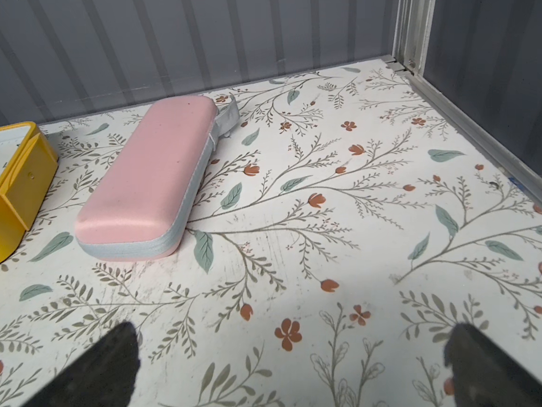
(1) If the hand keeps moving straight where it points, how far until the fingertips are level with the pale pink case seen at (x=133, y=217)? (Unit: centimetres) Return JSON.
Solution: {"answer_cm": 11.9}
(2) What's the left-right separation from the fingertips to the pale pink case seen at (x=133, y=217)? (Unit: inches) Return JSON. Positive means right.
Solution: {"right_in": -4.6}
